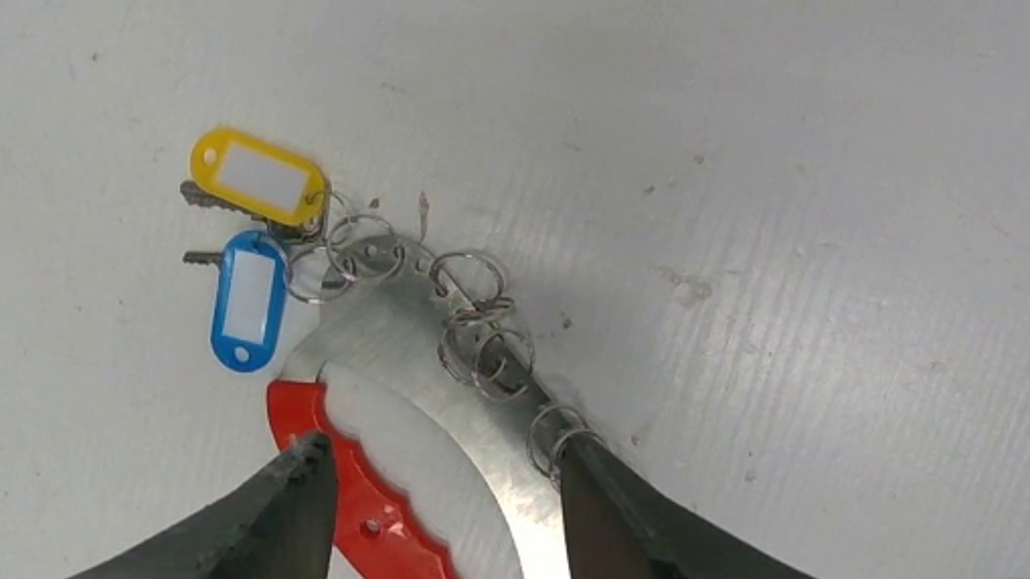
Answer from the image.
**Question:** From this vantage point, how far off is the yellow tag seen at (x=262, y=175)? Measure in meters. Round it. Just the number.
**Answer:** 0.26

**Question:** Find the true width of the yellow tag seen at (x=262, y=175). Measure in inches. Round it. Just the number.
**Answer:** 1

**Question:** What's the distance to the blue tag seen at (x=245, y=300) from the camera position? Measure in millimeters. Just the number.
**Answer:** 265

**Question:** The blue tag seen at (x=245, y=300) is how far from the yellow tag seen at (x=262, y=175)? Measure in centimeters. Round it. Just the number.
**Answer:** 4

